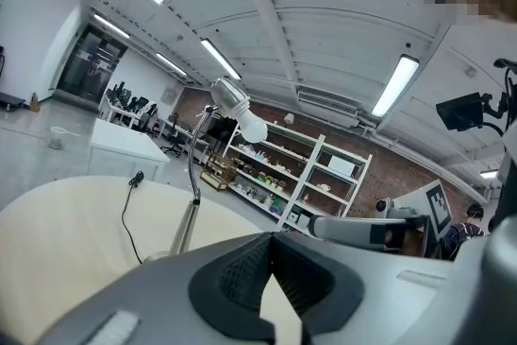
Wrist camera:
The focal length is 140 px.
Question: With the gripper opened to 0.8 inches, will the bulb located at column 253, row 128 fit between the fingers? Reply YES or NO.
Answer: NO

Question: Guess how far the bulb located at column 253, row 128 is from the lens. Answer in inches. A rough figure will do. Leave out the unit.
Answer: 10

